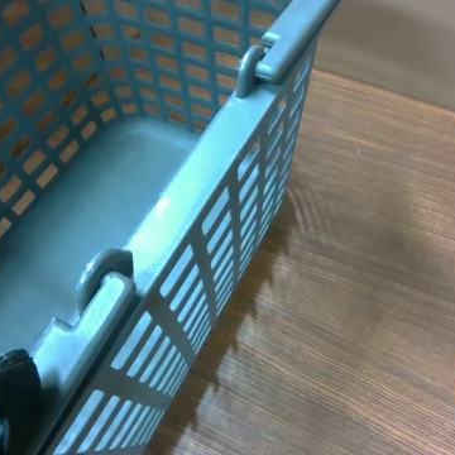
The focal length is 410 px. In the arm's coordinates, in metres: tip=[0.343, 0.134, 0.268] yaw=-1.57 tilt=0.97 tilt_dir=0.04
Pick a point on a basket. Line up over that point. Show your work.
Basket: pixel (19, 250)
Spot straight below the gripper: (272, 434)
Offset right in the picture ~ -0.253 m
Offset up in the picture ~ 0.164 m
Picture right, in the arm's axes = (cos(yaw), sin(yaw)) = (cos(-1.57), sin(-1.57)) = (0.001, -1.000)
Picture up, in the arm's axes = (-sin(yaw), cos(yaw)) = (1.000, 0.001)
Move = offset right * picture right + offset up * picture up = -0.253 * (0.001, -1.000) + 0.164 * (1.000, 0.001) = (0.164, 0.253) m
New position = tip + move = (0.343, 0.134) + (0.164, 0.253) = (0.507, 0.387) m
Distance to move = sqrt(0.164**2 + 0.253**2) = 0.302 m
Already lined up (within 0.02 m)? 0.302 >= 0.02, so no
